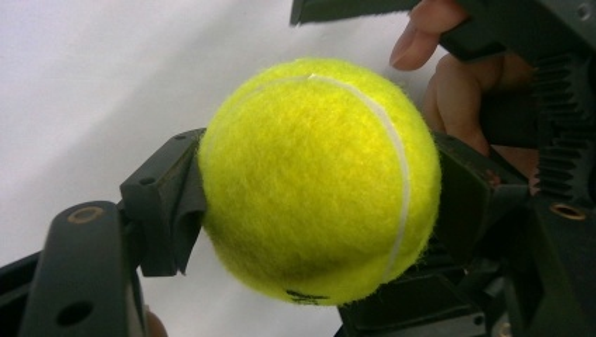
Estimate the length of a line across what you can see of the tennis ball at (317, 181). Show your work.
True span ~ 5.3 cm
Edges: (203, 181), (439, 181)
Span in pixels = 439 - 203 = 236 px
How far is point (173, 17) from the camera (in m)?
0.143
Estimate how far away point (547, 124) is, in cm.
10.2
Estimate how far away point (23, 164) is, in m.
0.128
